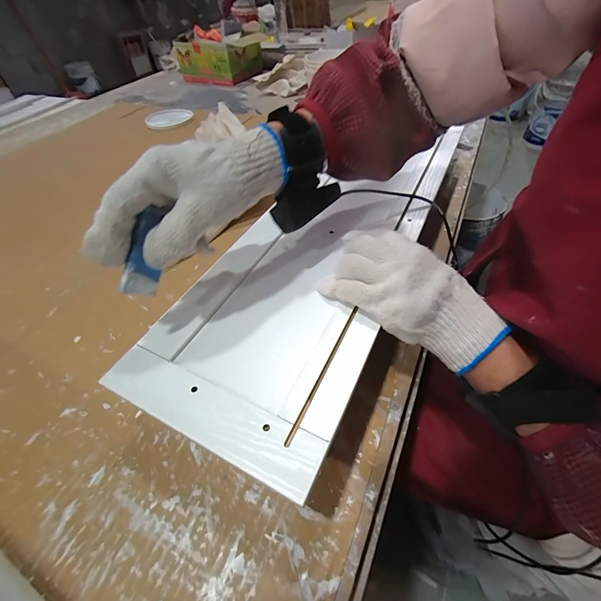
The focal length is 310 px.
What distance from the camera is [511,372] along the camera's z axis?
0.224 m

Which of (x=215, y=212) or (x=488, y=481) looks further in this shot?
(x=488, y=481)

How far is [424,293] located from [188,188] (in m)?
0.188

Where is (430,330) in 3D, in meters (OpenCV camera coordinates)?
(0.105, 0.024, 0.251)

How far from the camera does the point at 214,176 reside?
0.212 meters

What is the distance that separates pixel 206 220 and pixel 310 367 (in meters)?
0.132

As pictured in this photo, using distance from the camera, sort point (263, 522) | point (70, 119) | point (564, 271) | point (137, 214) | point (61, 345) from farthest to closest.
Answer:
1. point (70, 119)
2. point (61, 345)
3. point (263, 522)
4. point (137, 214)
5. point (564, 271)

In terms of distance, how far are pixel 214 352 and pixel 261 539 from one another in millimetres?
143

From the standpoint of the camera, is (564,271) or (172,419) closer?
(564,271)

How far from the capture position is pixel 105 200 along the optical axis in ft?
0.653

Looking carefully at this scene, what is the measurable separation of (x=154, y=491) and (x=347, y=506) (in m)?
0.158

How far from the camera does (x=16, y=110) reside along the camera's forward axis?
5.779ft

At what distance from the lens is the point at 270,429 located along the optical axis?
0.210 meters

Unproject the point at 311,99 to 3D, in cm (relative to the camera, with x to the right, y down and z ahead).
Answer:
(0.9, -16.6, 25.7)

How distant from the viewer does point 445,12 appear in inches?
8.73

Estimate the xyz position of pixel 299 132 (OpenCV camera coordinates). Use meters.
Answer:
(-0.001, -0.132, 0.245)

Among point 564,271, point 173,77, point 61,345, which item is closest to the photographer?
point 564,271

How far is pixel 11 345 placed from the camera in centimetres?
35.7

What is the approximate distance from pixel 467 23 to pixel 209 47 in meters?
1.169

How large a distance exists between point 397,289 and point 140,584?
28.2 centimetres

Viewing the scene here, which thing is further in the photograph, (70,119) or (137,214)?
(70,119)

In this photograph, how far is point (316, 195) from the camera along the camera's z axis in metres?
0.286

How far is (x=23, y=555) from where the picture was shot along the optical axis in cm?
23.3
